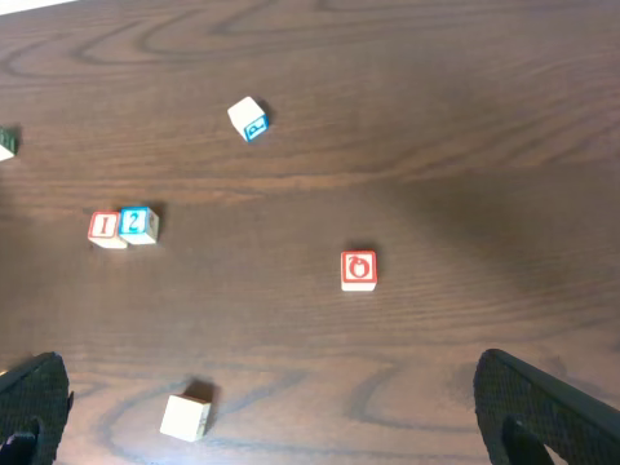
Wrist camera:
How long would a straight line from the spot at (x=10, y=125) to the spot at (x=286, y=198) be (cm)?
37.7

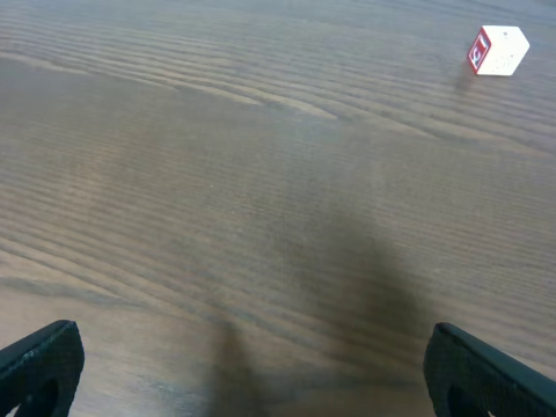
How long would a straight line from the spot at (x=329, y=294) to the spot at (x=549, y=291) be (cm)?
12.5

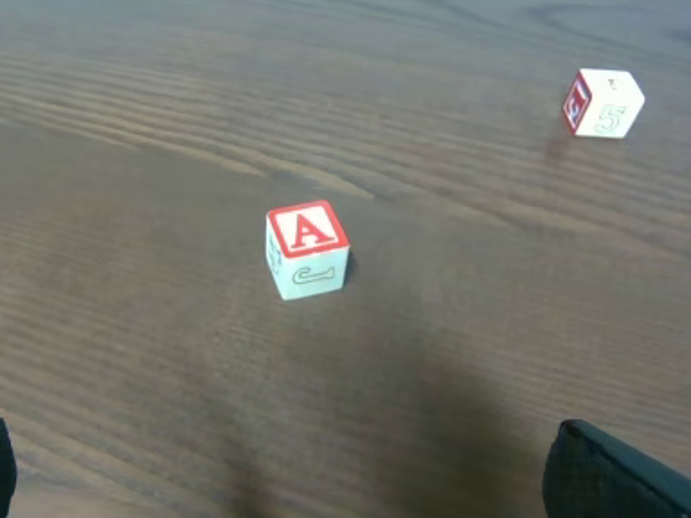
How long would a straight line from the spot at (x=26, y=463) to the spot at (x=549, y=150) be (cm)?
31.8

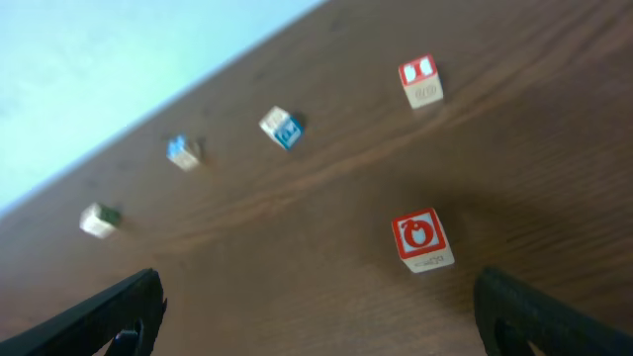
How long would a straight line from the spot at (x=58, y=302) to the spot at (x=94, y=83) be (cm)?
36.8

